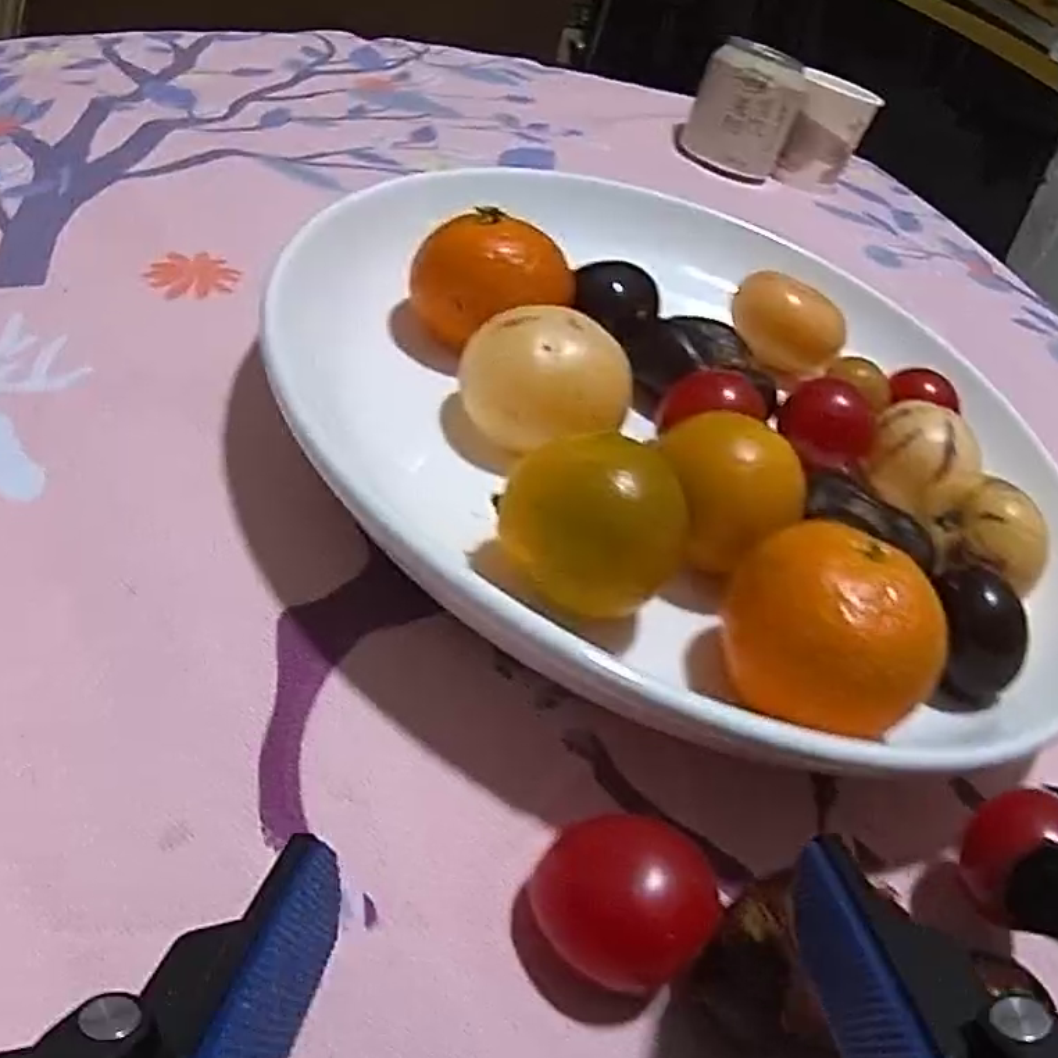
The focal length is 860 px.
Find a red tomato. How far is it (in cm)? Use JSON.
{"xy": [626, 903], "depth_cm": 12.9}
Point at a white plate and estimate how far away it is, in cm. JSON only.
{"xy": [364, 389], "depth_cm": 21.0}
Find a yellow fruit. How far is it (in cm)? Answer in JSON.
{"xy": [742, 476], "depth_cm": 18.2}
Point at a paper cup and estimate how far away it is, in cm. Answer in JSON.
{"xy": [835, 114], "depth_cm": 48.1}
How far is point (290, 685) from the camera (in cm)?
15.9
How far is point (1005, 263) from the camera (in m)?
1.598
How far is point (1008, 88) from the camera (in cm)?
123.0
